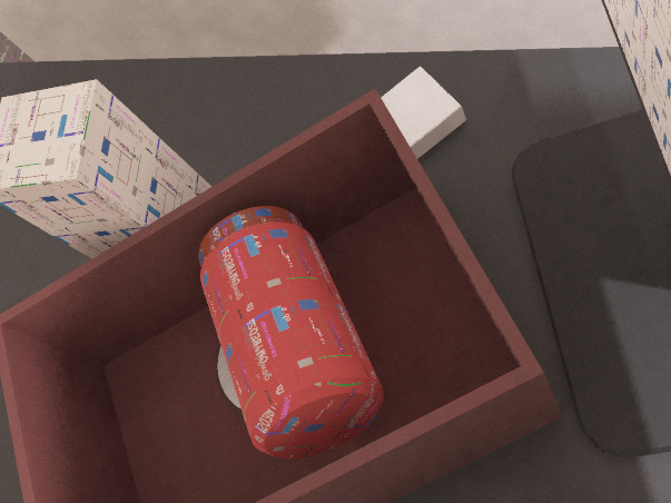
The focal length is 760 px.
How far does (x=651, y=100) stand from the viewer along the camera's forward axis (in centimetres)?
41.4

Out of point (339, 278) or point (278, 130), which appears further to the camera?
point (278, 130)

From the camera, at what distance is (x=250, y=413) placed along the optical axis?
0.41 meters

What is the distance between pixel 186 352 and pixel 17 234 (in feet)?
0.76

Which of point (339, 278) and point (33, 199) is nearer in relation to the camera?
point (33, 199)

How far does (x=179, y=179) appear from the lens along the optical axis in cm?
54.3

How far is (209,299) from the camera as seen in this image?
1.545 ft

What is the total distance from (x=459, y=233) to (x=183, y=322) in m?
0.27

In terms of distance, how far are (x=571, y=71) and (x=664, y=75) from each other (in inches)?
8.01

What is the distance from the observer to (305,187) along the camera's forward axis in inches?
20.09

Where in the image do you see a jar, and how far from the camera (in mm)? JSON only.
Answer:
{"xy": [286, 335], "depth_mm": 419}

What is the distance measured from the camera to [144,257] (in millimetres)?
502

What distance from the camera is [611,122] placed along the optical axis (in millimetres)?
526

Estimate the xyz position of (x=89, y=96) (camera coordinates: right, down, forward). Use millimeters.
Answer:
(-149, -94, 454)

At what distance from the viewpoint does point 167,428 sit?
0.56 m

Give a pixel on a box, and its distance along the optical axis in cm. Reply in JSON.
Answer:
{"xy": [82, 167], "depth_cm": 44.0}

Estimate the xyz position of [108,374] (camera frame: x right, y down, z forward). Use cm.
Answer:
(-18.1, 9.8, 59.7)

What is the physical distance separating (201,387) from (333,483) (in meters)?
0.20
